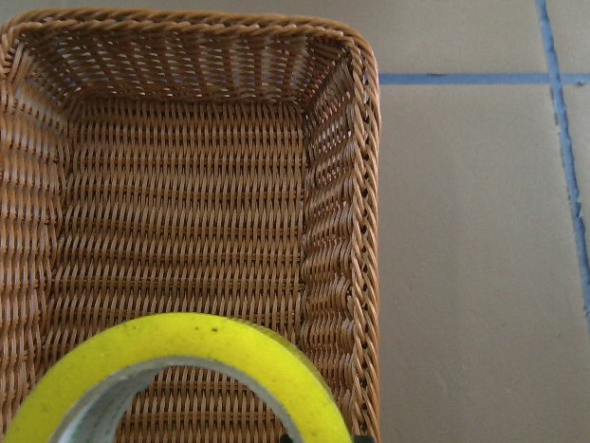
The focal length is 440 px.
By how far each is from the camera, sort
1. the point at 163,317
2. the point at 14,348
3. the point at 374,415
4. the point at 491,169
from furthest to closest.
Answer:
the point at 491,169, the point at 14,348, the point at 374,415, the point at 163,317

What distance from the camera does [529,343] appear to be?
0.311 meters

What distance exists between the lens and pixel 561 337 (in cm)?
31.3

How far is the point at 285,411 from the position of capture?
0.413 ft

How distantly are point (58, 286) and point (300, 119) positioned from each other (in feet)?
0.669

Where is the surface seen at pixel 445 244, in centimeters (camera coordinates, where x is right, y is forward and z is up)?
(11.1, 32.4, -1.7)

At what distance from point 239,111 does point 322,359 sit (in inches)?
7.27

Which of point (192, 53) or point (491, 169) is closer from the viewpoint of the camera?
point (192, 53)

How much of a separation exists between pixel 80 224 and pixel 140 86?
10.7cm

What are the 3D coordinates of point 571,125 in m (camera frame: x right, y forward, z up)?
(0.218, 0.347, 0.076)

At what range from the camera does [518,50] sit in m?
0.359

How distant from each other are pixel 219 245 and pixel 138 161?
0.084 metres

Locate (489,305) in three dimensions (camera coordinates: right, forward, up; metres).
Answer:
(0.140, 0.316, -0.061)

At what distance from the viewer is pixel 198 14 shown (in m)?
0.281

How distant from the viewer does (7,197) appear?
0.900 ft

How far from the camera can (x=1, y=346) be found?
10.53 inches

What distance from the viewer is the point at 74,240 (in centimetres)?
30.5

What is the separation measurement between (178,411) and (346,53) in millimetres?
254

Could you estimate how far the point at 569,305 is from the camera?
0.318 metres

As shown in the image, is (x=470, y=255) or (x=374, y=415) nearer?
(x=374, y=415)

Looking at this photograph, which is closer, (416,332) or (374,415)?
(374,415)

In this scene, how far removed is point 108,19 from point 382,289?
25.4 centimetres

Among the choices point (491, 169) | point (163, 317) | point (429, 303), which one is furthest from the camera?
point (491, 169)
